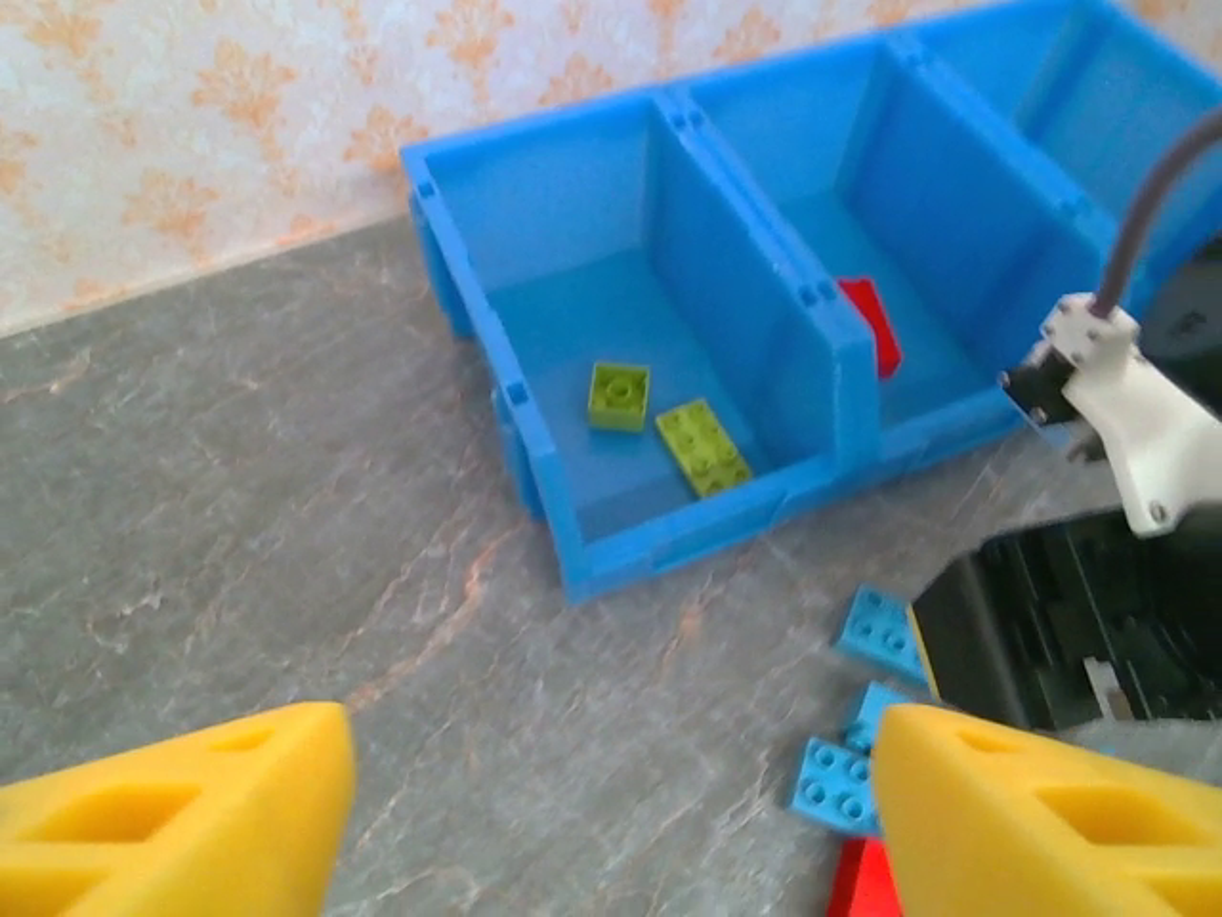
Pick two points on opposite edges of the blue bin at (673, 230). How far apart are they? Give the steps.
Actual size: about 25.0 cm
Edges: (784, 58), (920, 467)
Apparent size = sqrt((920 - 784)^2 + (467 - 58)^2) = 431 px
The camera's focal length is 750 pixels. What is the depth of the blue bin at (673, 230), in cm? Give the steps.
Distance from the camera = focal length * actual size / apparent size = 750 * 25.0 / 431 = 43.5 cm
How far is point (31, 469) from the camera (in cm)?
42.1
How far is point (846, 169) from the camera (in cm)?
51.5
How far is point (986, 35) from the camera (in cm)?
47.7
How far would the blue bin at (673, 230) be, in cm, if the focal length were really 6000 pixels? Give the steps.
Distance from the camera = focal length * actual size / apparent size = 6000 * 25.0 / 431 = 348.0 cm
